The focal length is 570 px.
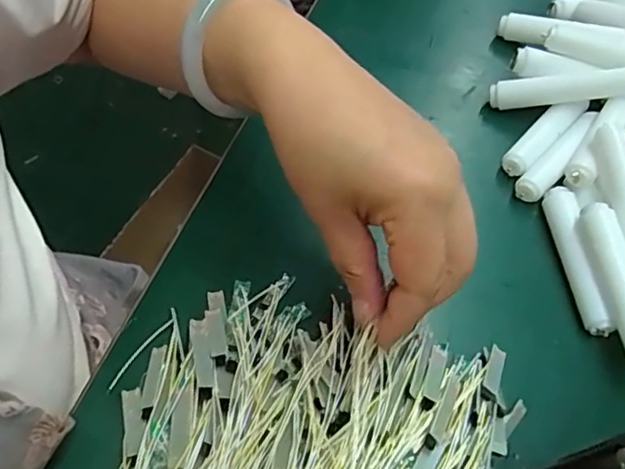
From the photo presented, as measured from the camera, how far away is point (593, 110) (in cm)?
38.6

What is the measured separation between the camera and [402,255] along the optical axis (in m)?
0.22

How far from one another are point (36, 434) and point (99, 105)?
1302mm

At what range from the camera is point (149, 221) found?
1.02 meters

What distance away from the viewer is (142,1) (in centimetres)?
31.3

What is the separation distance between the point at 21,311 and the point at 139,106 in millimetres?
1262

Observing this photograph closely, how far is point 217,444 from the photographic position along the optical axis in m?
0.25

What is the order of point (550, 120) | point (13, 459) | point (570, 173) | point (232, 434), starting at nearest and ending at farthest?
point (13, 459), point (232, 434), point (570, 173), point (550, 120)

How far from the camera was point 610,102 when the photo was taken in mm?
374

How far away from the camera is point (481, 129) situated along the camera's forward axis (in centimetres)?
40.1

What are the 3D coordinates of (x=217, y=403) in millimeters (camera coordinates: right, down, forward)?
(-44, 78, 263)

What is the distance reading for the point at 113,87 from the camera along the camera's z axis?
1.42m

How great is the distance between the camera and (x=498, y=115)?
402mm

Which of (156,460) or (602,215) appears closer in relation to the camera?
(156,460)

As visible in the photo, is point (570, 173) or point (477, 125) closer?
point (570, 173)

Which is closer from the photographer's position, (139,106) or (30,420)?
(30,420)

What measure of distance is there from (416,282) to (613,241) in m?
0.15

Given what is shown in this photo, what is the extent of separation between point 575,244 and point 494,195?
0.06 meters

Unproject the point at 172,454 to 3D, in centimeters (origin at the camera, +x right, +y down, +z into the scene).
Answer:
(-6.1, 9.7, 25.2)

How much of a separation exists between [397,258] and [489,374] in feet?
0.33

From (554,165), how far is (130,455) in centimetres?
29.1

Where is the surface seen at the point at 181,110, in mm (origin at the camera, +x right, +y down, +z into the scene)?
(-320, -305, 1393)

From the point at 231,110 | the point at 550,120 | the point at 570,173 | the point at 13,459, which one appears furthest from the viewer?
the point at 550,120
